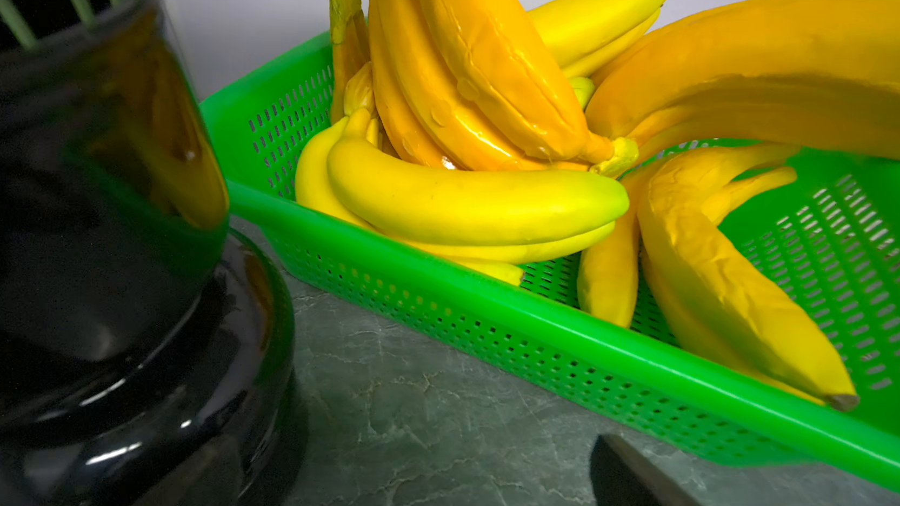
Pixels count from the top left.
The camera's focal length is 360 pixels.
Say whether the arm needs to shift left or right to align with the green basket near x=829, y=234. right
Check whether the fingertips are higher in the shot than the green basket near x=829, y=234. no
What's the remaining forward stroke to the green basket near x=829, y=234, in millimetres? 139
